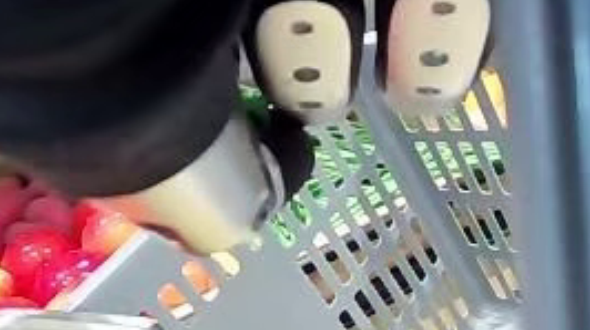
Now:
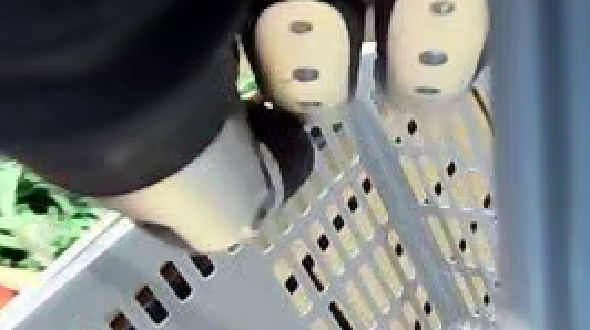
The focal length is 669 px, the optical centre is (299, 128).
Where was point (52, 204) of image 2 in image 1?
hidden
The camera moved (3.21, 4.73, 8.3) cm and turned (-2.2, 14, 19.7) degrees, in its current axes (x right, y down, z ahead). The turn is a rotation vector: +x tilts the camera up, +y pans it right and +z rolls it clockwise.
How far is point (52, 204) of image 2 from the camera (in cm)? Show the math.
In image 1: hidden, so can't triangulate
Depth ≈ 59.0 cm
